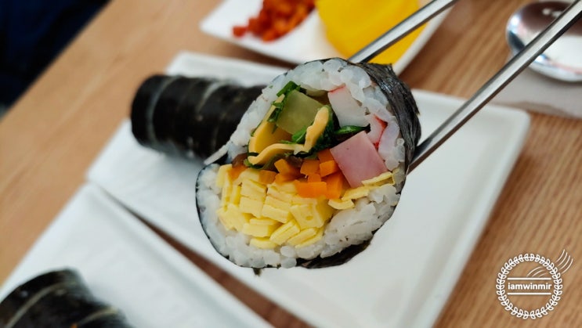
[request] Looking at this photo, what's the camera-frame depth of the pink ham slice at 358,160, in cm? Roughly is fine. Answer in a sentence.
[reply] Looking through the camera, the pink ham slice at 358,160 is about 16 centimetres away.
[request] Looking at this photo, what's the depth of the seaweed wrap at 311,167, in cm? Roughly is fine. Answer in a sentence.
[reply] Looking through the camera, the seaweed wrap at 311,167 is about 17 centimetres away.
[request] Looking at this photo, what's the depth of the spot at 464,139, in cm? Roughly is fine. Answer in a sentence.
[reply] Looking through the camera, the spot at 464,139 is about 22 centimetres away.
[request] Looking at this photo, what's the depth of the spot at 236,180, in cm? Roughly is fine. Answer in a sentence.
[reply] Looking through the camera, the spot at 236,180 is about 18 centimetres away.
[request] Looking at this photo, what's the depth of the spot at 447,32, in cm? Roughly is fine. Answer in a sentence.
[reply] Looking through the camera, the spot at 447,32 is about 25 centimetres away.
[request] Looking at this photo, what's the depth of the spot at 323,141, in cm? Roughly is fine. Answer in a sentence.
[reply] Looking through the camera, the spot at 323,141 is about 17 centimetres away.
